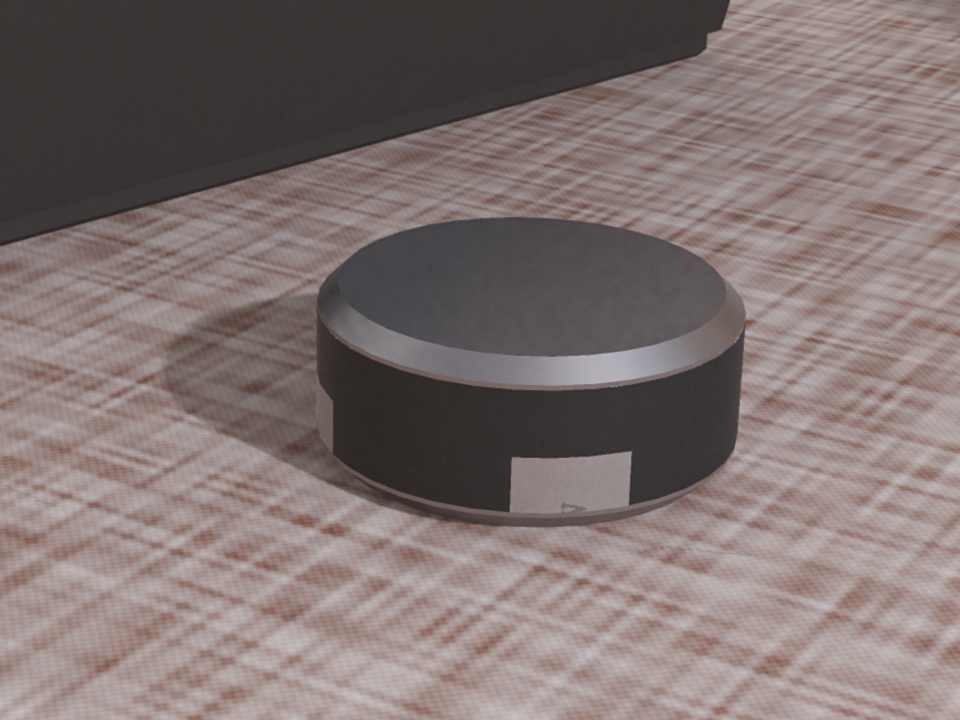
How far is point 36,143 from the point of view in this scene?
58.7 cm

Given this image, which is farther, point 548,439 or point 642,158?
point 642,158

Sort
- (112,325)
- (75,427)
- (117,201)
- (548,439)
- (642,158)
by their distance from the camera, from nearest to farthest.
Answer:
1. (548,439)
2. (75,427)
3. (112,325)
4. (117,201)
5. (642,158)

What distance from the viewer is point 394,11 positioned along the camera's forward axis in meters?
0.654

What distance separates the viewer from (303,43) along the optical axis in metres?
0.635

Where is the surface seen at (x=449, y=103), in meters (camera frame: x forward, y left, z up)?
(0.695, 0.009, 0.072)

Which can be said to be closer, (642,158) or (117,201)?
(117,201)

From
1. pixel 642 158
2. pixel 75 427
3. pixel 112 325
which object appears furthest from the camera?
pixel 642 158

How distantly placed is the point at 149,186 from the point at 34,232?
0.036 metres

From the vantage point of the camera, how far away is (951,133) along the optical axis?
0.705 metres

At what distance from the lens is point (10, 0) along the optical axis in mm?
556

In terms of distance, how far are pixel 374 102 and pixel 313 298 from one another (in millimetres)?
113

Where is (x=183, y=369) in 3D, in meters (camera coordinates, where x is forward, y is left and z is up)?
(0.532, 0.064, -0.002)

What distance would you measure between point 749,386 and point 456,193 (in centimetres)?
13.9

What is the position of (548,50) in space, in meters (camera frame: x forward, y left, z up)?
(0.714, -0.020, 0.090)

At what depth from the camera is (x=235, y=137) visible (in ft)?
2.089

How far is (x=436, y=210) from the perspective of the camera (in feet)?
2.073

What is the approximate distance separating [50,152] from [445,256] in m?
0.136

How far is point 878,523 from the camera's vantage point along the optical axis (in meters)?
0.472

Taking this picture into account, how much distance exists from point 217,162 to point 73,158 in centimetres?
5.0

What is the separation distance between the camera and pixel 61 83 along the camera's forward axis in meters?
0.582

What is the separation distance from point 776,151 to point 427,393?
255 millimetres
